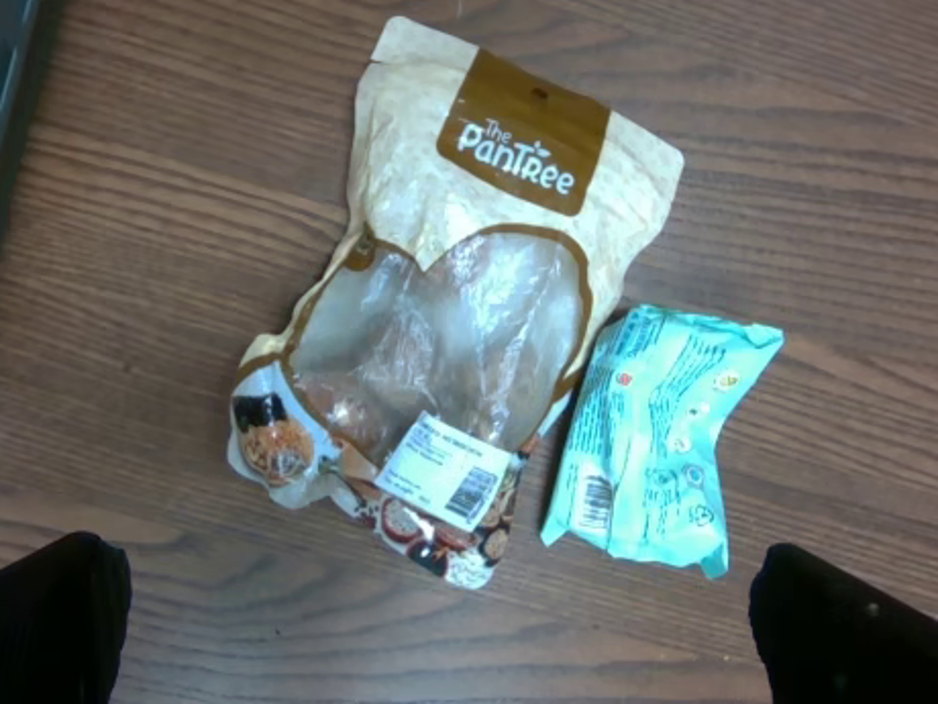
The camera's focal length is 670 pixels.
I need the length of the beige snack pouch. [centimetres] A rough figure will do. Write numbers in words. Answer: Twenty-one centimetres
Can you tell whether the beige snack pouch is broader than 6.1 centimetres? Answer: Yes
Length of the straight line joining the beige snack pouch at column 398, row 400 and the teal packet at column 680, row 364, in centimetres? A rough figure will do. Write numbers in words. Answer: Twelve centimetres
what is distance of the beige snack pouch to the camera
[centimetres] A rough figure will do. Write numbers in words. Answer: Twenty-seven centimetres
